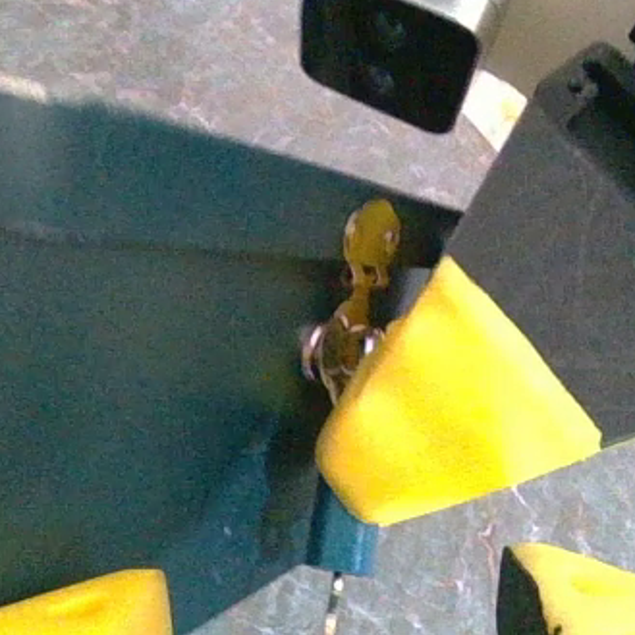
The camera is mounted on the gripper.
The along-axis distance from the fingertips to the key at (346, 535) works out to 0.8 in.
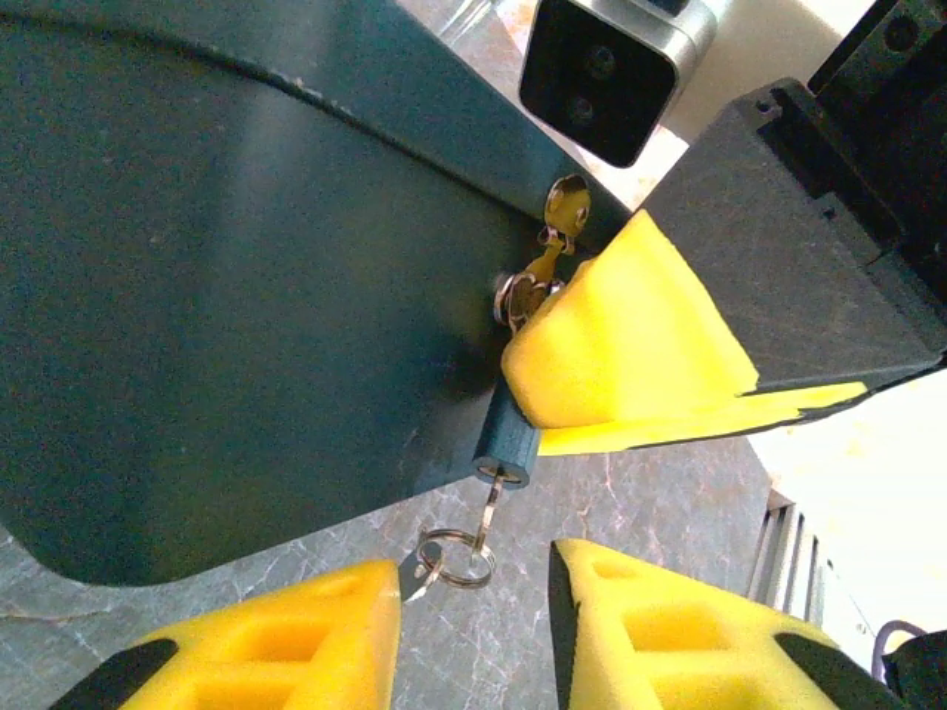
The along-axis distance from the fingertips to the brass lock cylinder at (518, 301) works out to 1.4 in.
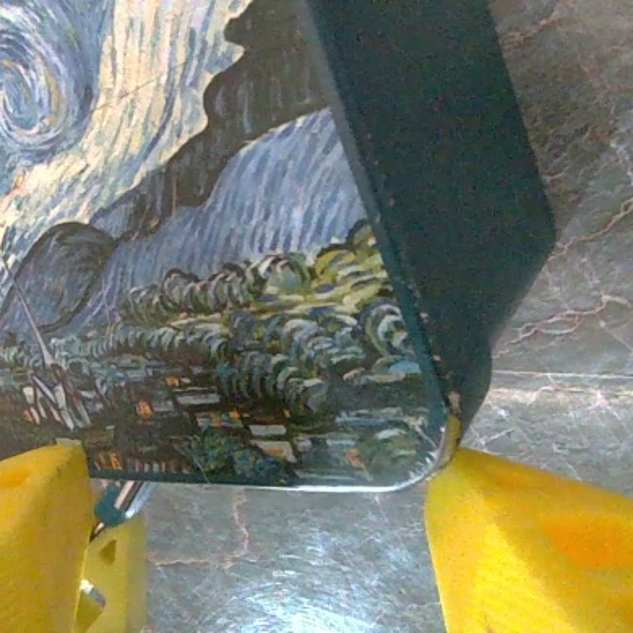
The along-axis distance from the fingertips to the starry-night box at (106, 179) works out to 0.7 in.
